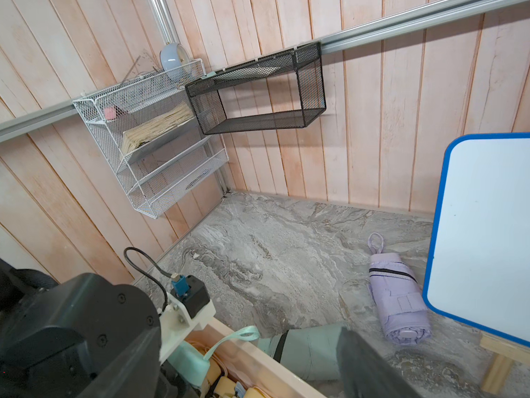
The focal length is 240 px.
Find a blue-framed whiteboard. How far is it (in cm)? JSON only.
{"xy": [516, 270], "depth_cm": 26.4}
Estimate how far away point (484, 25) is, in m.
0.39
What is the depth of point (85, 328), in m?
0.14
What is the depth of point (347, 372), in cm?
8.6
